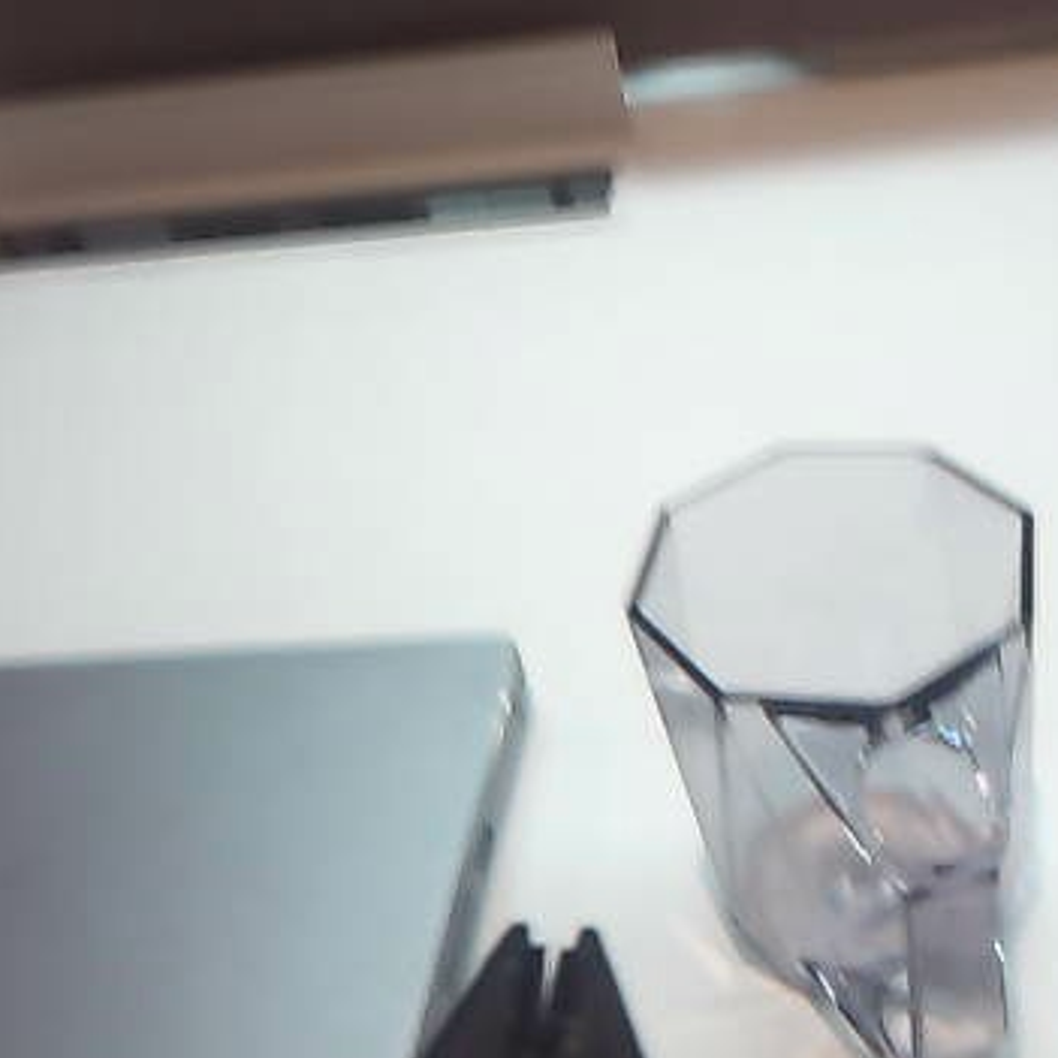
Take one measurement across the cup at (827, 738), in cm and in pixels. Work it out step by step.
Real span ≈ 12.3 cm
Endpoints: (822, 1012), (834, 448)
Span in the image = √((834 - 822)² + (1012 - 448)²) = 564 px
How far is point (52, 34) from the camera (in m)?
0.750
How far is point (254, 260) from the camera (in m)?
0.670
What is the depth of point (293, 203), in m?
0.723
